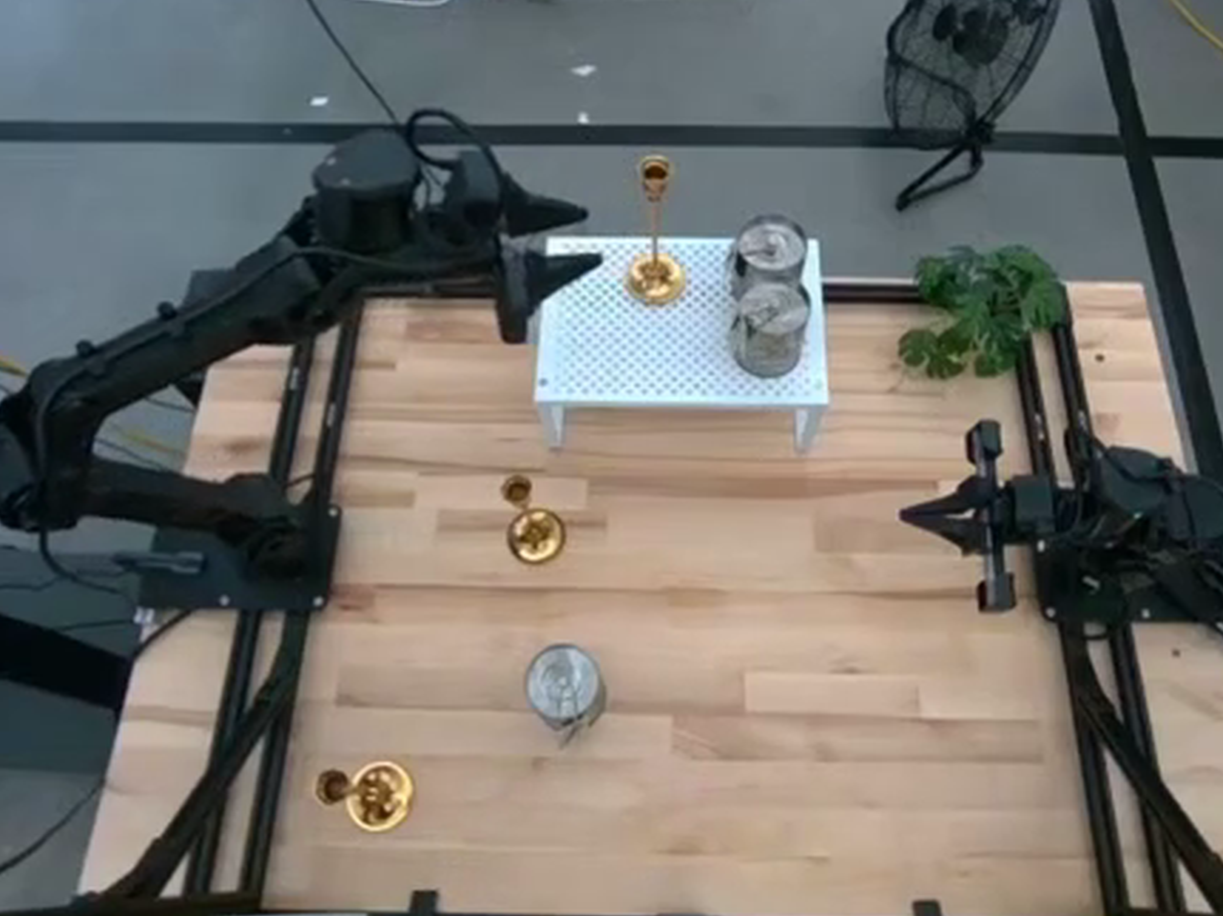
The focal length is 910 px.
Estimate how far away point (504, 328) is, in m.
0.736
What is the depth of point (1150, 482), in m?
0.783
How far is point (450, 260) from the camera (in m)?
0.748
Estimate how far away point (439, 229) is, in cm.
74.2
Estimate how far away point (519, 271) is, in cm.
73.2
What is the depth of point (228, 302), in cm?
69.3
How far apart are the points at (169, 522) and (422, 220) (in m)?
0.367
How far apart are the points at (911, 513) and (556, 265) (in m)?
0.414
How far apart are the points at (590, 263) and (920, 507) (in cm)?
38.9
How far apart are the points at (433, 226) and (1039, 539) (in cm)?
58.4
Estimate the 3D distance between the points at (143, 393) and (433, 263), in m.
0.239
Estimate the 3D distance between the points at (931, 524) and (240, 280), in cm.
63.9
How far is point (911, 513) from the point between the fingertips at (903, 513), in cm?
1.0
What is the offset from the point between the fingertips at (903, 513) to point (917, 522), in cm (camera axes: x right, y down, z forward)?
1.1, 0.7, -0.9
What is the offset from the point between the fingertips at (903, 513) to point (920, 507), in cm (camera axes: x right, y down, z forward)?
1.5, -0.6, -0.6
